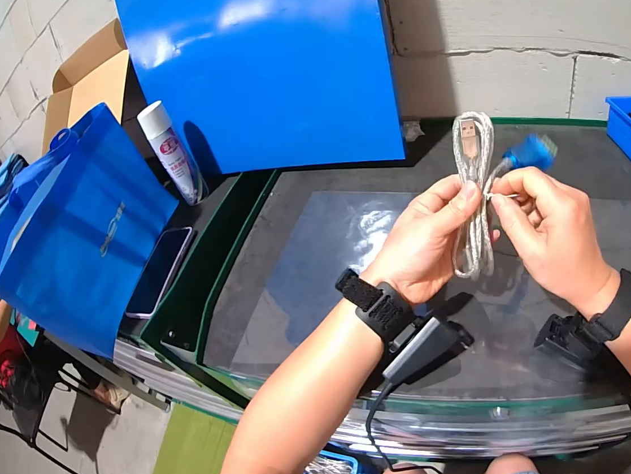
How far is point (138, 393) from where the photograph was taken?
1496 mm

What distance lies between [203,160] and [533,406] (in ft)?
2.08

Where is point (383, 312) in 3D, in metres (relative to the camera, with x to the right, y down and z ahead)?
(0.050, 0.058, 0.257)

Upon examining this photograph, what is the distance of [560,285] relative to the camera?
208 millimetres

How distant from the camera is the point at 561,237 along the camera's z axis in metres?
0.20

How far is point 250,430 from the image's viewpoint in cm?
26.6

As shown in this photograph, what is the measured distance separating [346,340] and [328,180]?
329 millimetres

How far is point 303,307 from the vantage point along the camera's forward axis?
1.290 feet

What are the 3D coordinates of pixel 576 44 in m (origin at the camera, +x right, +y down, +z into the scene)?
(0.382, -0.311, 0.364)

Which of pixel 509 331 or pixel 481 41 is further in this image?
pixel 481 41

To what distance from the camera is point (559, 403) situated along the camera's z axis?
222 millimetres

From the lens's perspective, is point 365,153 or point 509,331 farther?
point 365,153

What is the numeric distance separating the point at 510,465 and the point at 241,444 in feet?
1.72

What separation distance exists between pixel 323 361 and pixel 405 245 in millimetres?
113

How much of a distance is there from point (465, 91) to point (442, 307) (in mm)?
384

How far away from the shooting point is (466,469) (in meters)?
0.80

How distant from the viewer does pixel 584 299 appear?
19.9cm

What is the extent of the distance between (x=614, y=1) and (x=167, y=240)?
0.84m

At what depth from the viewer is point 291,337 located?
1.235ft

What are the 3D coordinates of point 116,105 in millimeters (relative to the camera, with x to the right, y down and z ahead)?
(-410, -242, 570)
